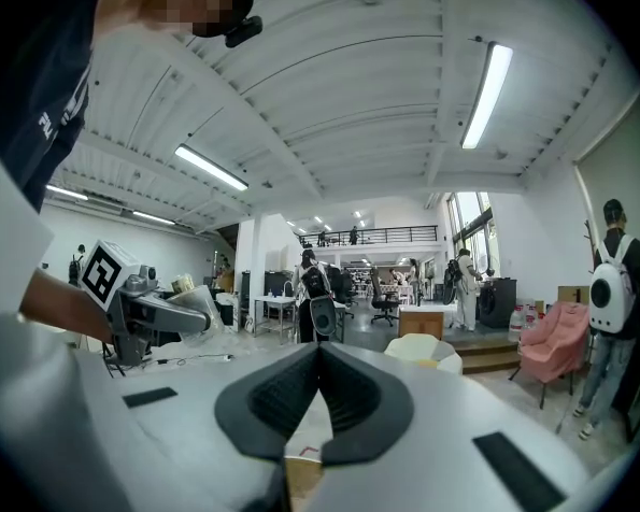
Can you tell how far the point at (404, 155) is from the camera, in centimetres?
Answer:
around 204.4 cm
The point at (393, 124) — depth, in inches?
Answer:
around 60.6 in
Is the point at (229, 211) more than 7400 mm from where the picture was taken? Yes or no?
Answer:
no
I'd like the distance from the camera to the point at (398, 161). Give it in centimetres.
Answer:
around 220.8 cm
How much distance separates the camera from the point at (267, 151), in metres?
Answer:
around 2.071 m
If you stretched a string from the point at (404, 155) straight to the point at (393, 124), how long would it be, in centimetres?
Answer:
around 64.1 cm
